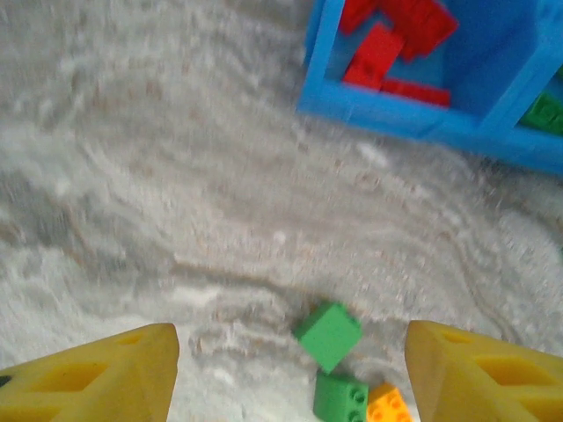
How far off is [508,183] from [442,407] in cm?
32.3

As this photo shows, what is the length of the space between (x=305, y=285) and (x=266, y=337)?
0.051 meters

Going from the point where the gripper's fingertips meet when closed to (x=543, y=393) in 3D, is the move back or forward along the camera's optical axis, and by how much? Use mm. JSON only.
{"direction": "back", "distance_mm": 36}

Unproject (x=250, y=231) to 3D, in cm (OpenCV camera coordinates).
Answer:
(-2.9, 1.7, 28.6)

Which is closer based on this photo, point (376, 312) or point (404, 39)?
point (376, 312)

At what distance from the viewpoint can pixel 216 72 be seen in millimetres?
309

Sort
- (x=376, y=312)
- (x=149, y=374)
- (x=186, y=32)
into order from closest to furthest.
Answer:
(x=149, y=374) → (x=376, y=312) → (x=186, y=32)

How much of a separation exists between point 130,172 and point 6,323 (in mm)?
141

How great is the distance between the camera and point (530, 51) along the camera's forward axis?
0.229m

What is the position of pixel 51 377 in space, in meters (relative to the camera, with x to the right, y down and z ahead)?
(-0.046, 0.032, 0.067)

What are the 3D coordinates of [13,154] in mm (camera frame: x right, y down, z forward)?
(-217, -46, 271)

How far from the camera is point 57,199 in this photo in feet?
0.885

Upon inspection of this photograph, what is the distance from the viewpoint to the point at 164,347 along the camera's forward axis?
0.277 feet

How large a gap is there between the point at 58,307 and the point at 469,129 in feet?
1.124

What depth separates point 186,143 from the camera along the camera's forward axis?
293 mm

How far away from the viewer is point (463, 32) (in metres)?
0.322

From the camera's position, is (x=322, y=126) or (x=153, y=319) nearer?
(x=153, y=319)

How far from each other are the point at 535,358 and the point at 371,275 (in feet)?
0.751

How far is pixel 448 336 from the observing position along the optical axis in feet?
0.259

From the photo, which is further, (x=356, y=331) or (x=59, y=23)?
(x=59, y=23)

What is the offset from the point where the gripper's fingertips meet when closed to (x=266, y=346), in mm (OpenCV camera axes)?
(-17, 71, 178)

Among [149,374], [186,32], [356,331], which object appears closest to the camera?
[149,374]

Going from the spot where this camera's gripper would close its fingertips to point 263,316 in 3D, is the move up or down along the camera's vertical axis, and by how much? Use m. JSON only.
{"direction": "down", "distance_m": 0.048}

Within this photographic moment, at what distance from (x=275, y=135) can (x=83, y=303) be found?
0.670 feet

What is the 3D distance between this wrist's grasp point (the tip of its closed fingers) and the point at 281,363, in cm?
19.6

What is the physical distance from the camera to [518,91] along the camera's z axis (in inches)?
9.57

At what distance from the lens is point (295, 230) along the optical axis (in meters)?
0.292
